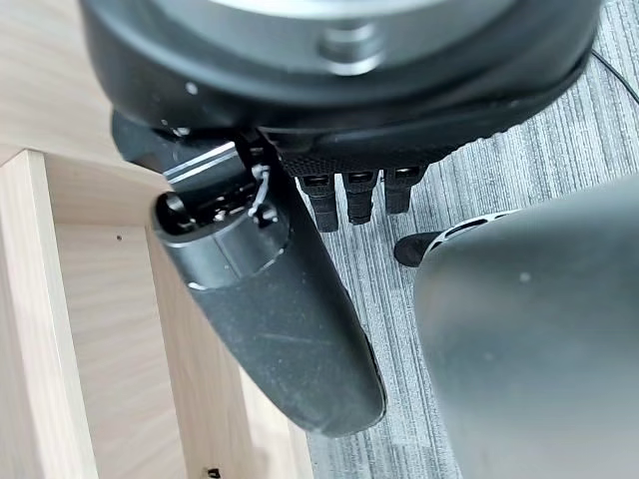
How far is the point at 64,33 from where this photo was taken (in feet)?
0.710

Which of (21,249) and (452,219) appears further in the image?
(452,219)

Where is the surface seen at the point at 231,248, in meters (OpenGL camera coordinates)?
(-0.017, 0.000, -0.061)

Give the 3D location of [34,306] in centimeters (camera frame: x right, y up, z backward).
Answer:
(-29.2, -6.1, -31.0)

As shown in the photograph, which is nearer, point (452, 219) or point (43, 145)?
point (43, 145)

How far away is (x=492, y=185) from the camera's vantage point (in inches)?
21.25

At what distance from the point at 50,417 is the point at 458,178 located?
2.205ft

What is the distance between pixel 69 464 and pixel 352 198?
41.6cm

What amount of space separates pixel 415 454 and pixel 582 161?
62.4cm

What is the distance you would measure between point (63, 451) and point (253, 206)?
425 mm

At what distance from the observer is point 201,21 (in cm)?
4.1

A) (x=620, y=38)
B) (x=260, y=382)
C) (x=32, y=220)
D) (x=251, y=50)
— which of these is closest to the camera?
(x=251, y=50)

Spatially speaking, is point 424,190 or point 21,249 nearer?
point 21,249

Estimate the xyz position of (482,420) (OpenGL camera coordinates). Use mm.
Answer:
(57, -59, -104)

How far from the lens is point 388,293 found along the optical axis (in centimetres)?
61.7

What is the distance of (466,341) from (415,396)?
1.940 ft

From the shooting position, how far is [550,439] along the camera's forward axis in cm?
8.8

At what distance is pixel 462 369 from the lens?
0.104m

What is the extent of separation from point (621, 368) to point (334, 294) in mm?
78

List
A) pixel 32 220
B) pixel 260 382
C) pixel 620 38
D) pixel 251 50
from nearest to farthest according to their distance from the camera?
pixel 251 50, pixel 260 382, pixel 32 220, pixel 620 38

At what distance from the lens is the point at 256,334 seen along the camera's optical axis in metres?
0.072

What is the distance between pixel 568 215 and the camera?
0.297 feet

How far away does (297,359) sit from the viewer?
76 mm
